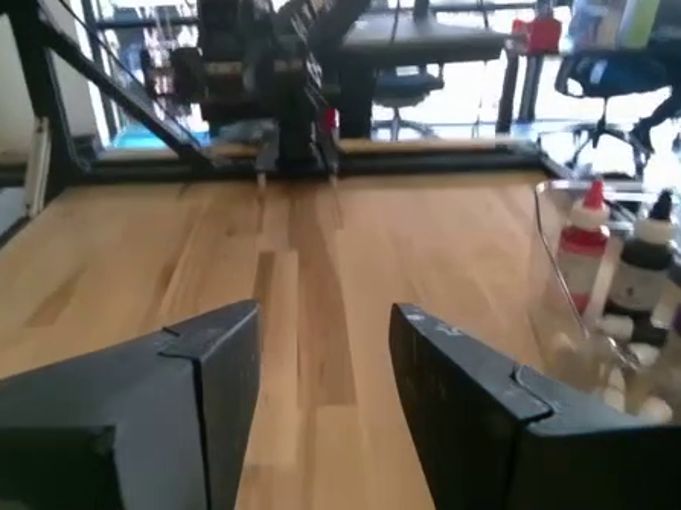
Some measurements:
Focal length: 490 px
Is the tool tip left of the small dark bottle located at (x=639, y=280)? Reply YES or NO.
YES
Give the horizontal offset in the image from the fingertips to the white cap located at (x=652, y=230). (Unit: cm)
right 26.5 centimeters
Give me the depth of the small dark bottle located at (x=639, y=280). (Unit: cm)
approx. 38.0 centimeters
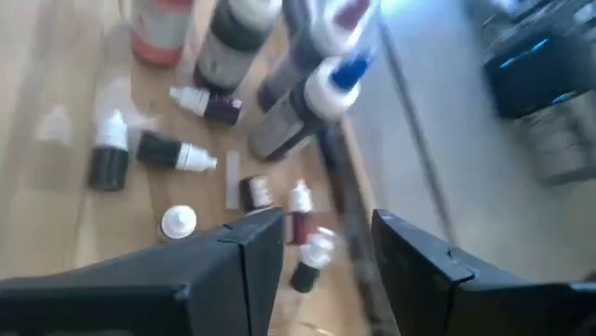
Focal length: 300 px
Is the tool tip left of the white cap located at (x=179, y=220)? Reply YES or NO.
NO
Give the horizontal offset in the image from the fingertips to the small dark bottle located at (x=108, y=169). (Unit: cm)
left 12.7 centimeters
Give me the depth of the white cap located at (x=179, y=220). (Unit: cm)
approx. 17.7 centimeters
